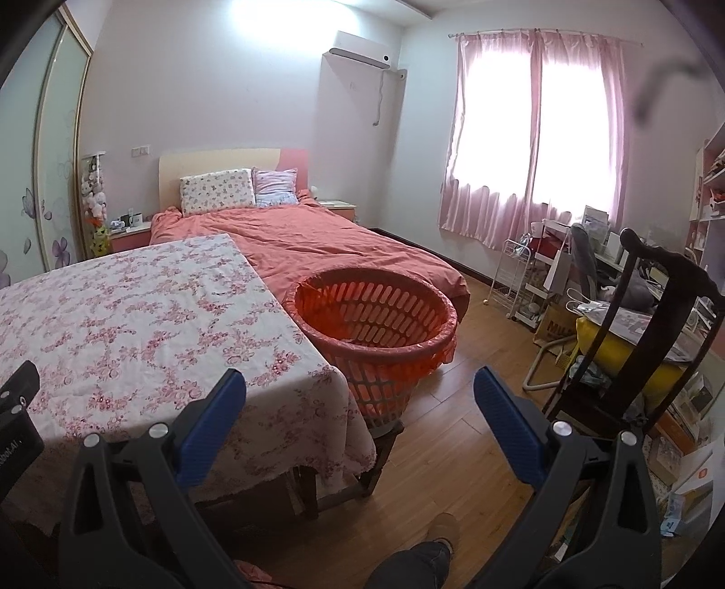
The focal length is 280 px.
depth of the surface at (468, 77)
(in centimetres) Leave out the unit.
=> 199.4
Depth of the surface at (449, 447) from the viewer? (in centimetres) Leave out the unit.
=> 95.5
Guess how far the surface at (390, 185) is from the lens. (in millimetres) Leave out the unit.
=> 3279
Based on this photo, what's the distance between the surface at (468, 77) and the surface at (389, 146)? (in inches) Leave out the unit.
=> 54.5
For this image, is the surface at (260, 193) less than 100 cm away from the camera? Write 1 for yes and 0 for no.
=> 0
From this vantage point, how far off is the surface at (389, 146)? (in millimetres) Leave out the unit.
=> 3131
